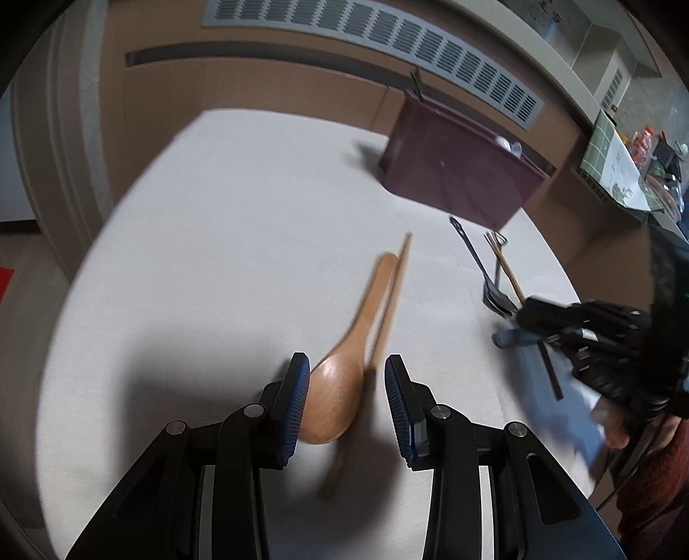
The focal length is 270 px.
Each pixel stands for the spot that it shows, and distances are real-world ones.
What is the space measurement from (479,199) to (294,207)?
0.690 feet

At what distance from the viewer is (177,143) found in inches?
8.82

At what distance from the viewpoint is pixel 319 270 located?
0.572ft

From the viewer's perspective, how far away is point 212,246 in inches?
6.26

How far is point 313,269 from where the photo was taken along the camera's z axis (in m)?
0.174

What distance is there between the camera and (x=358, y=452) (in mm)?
113

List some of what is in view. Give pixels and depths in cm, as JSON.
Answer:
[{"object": "white counter", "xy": [241, 207], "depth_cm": 18.9}]

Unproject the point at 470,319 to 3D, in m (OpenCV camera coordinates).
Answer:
(0.098, 0.022, 0.192)

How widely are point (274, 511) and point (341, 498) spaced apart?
32 mm

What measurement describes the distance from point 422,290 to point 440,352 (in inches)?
2.00

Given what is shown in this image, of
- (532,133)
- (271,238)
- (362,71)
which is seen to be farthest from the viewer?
(532,133)

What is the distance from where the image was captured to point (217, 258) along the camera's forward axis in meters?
0.155

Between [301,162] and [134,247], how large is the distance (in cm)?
18.8

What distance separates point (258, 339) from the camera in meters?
0.134

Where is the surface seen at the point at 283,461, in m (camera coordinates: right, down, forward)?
(-0.019, 0.052, 0.067)

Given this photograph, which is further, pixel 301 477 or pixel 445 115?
pixel 445 115

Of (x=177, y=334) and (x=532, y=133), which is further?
(x=532, y=133)

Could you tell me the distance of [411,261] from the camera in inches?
8.26
